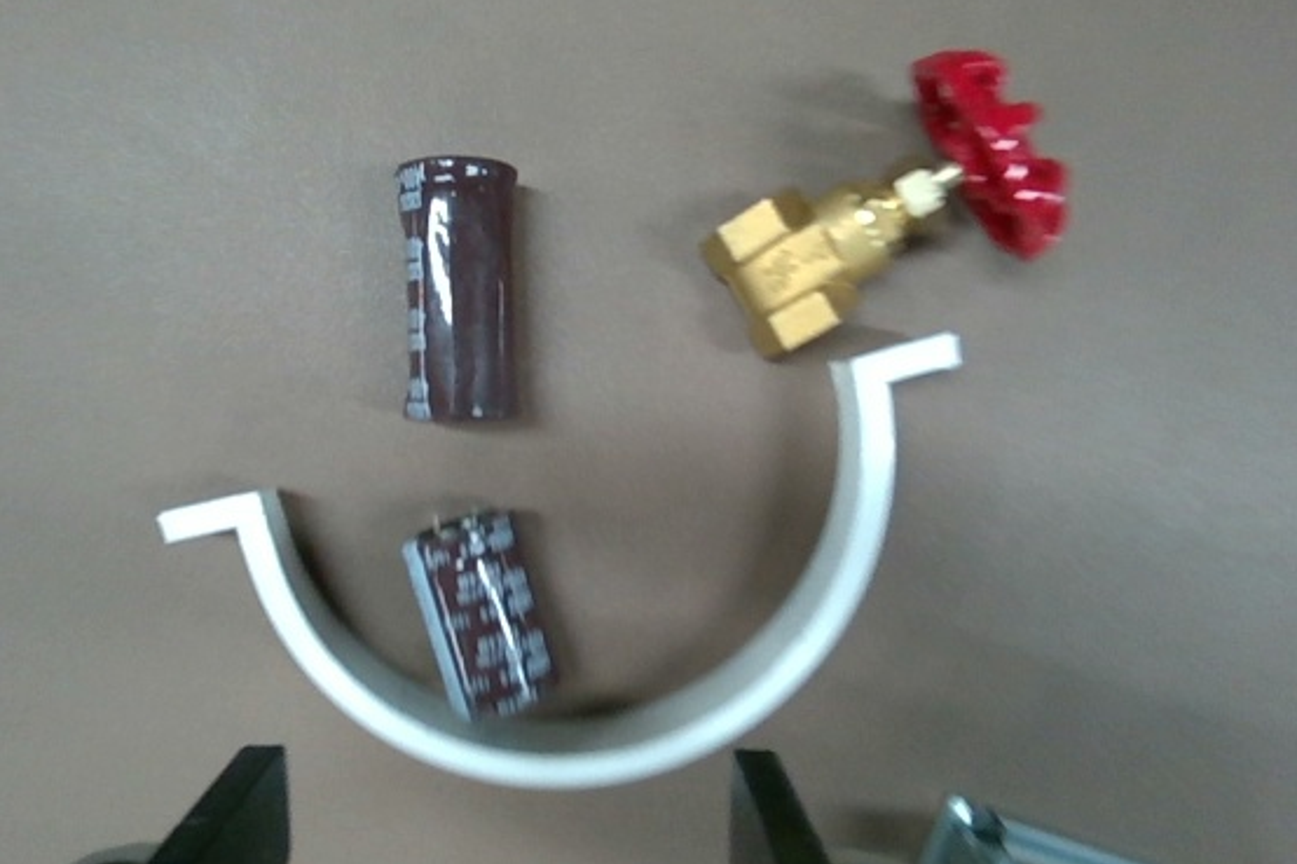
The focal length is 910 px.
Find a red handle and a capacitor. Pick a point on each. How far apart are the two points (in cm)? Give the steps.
Red handle: at (1012, 188), depth ≈ 19.2 cm
Capacitor: at (471, 581), depth ≈ 22.5 cm
Offset in the image plane ≈ 14.7 cm
Depth offset = 22.5 − 19.2 = 3.3 cm
Distance = √(offset in the image plane² + depth offset²) = √(14.7² + 3.3²) = 15.1 cm
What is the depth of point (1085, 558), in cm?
24.2
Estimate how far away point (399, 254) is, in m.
0.238
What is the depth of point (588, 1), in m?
0.230
